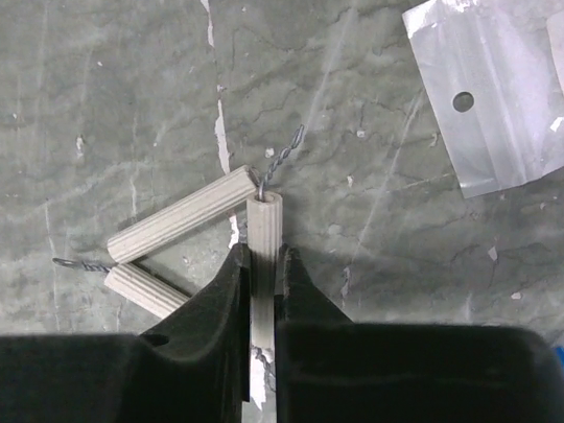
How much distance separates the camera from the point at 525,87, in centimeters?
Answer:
Maybe 12.8 centimeters.
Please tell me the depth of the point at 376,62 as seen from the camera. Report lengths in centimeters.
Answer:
Estimated at 13.1 centimeters.
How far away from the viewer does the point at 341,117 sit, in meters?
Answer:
It's about 0.138 meters away.
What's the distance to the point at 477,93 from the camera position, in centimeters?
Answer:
Somewhere near 12.9 centimeters.
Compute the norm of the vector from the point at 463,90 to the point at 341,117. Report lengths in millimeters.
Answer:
Somewhere around 36 millimeters.
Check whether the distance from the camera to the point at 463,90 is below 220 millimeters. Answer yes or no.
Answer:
Yes
